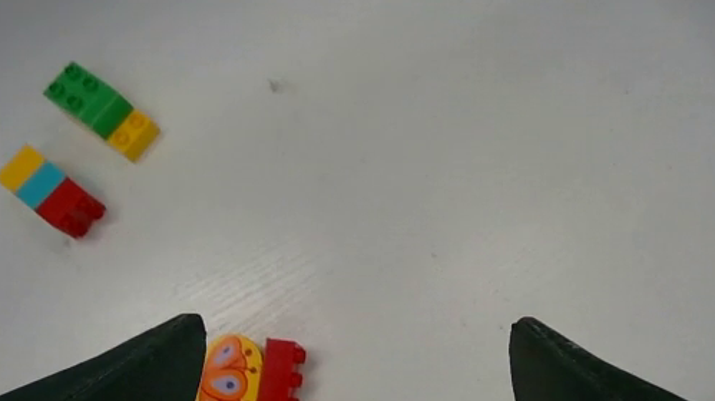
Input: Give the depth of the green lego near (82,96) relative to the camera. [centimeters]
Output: 38.3cm.
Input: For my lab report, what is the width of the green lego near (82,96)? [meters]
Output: 0.030m.
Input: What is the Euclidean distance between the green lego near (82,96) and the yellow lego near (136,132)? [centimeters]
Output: 4.1cm.
